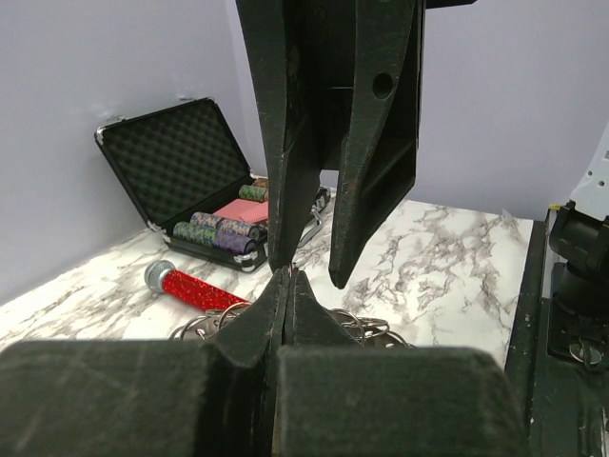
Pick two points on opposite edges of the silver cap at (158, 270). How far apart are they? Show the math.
Actual size: about 5.0 cm
Opposite edges: (149, 289), (165, 260)
Size in pixels = sqrt((165 - 149)^2 + (289 - 260)^2) = 33 px
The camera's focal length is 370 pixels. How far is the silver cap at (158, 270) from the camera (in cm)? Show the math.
Depth = focal length * actual size / size in pixels = 370 * 5.0 / 33 = 56.1 cm
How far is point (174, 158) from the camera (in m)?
0.759
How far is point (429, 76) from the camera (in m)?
0.723
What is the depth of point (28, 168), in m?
0.603
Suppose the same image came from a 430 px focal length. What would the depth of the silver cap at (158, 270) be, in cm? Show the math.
Depth = focal length * actual size / size in pixels = 430 * 5.0 / 33 = 65.2 cm
